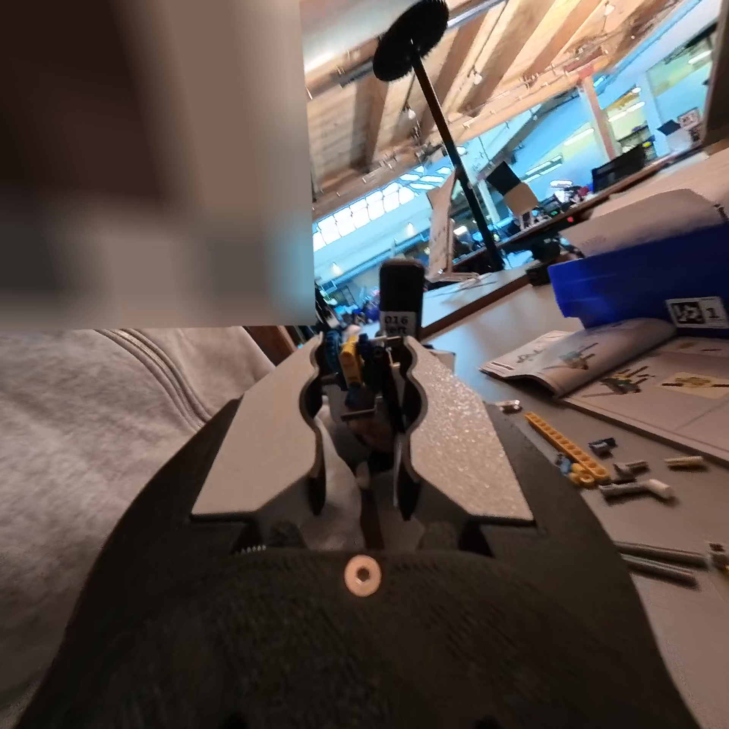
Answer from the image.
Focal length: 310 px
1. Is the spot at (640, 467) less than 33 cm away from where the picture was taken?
yes
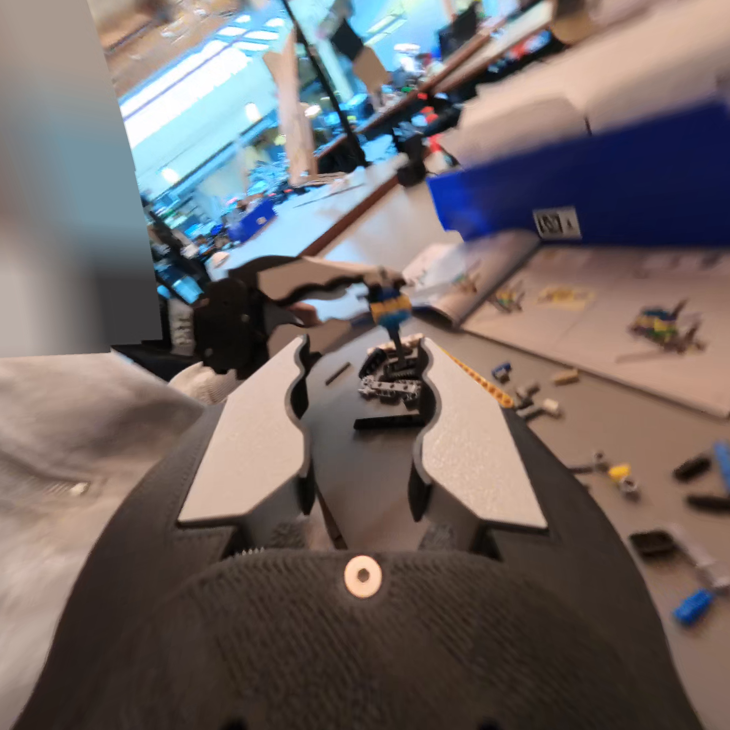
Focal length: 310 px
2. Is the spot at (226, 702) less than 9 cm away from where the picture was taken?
yes
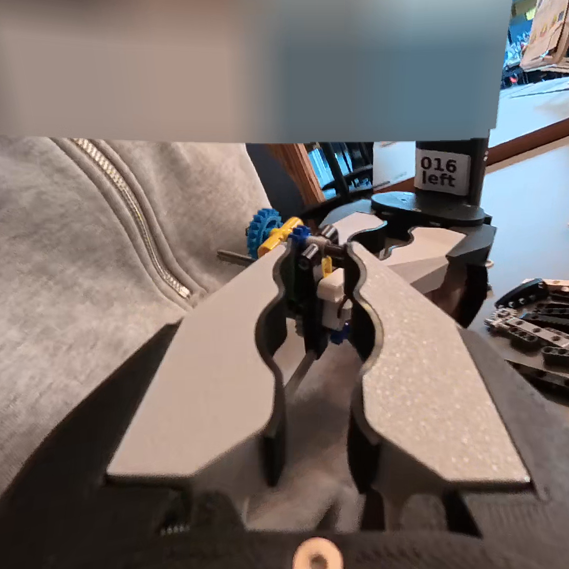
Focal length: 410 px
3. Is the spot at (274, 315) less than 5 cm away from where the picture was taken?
no
